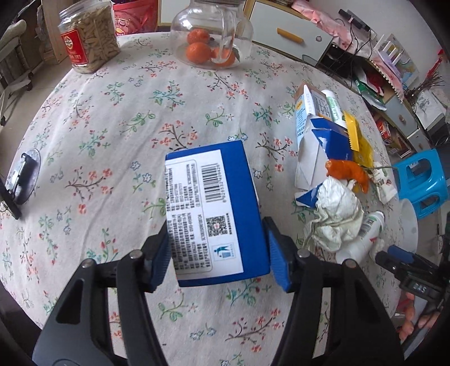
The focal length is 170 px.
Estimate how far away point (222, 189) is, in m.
0.108
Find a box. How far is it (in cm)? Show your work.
Pixel: (216, 208)
Endpoints: (167, 223), (258, 206)
Apparent span = sqrt((258 - 167)^2 + (223 - 206)^2) = 93 px
Physical span: about 5.8 cm
Depth = focal length * physical span / apparent span = 170 * 5.8 / 93 = 10.6 cm
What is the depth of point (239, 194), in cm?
10.6
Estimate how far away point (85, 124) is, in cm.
16.0
